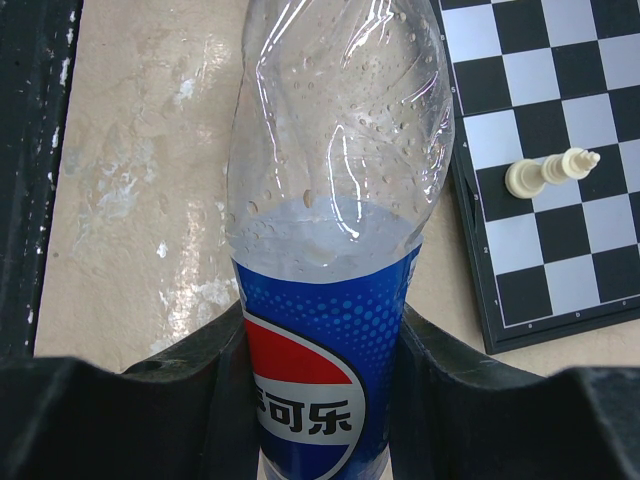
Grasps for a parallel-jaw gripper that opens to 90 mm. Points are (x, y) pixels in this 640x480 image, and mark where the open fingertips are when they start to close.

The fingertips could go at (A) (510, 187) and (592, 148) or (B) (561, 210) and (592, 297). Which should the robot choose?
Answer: A

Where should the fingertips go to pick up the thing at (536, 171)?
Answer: [[536, 126], [567, 215]]

